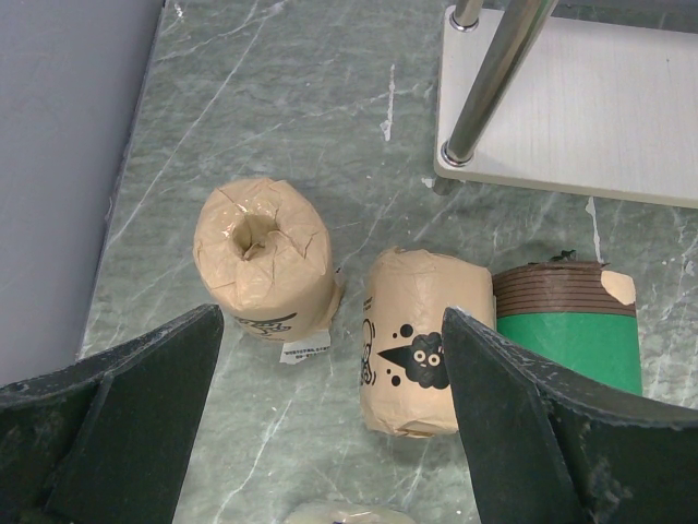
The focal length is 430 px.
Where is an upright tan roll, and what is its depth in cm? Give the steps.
Location: (262, 255)
Edges: (212, 295), (331, 243)
Apparent span = √((331 - 212)² + (295 - 243)²) = 130 px
Physical span ≈ 9.3 cm
Depth = focal length · physical span / apparent span = 430 · 9.3 / 130 = 30.8 cm
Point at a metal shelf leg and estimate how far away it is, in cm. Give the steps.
Location: (495, 82)
Edges: (480, 68), (510, 84)
Apparent span = √((510 - 480)² + (84 - 68)²) = 34 px
Physical span ≈ 2.3 cm
Depth = focal length · physical span / apparent span = 430 · 2.3 / 34 = 29.1 cm
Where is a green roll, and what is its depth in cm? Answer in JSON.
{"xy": [567, 329], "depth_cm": 31.5}
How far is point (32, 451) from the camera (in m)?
0.064
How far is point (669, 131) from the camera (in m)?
0.411
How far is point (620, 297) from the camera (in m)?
0.321
